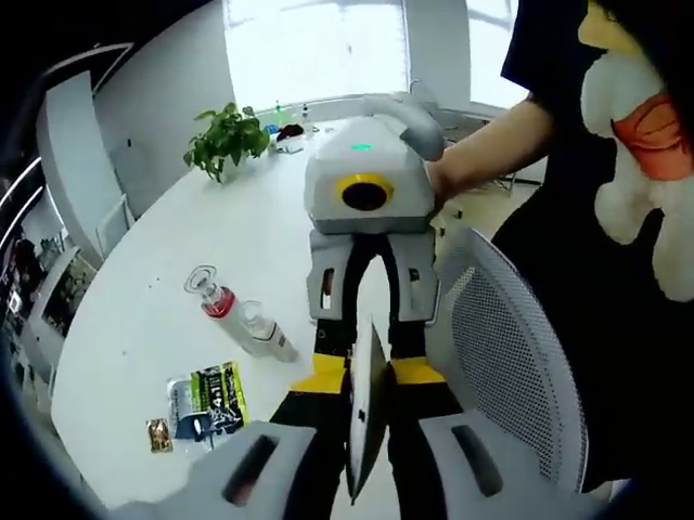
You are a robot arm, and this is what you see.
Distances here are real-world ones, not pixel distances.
distance the spot at pixel (476, 263) and the spot at pixel (421, 376)
Reply in plain English.

A string stretched from the spot at pixel (476, 263) to the spot at pixel (421, 376) would measure 20.2 cm.

In the actual world, the spot at pixel (248, 408) is how far from the spot at pixel (183, 169)? Reply in plain English.

The vector from the spot at pixel (248, 408) to the spot at pixel (183, 169) has a length of 301.7 cm.

Distance between the spot at pixel (284, 273) and the spot at pixel (222, 270) please
Reply in plain English.

The vector from the spot at pixel (284, 273) to the spot at pixel (222, 270) has a length of 16.1 cm.

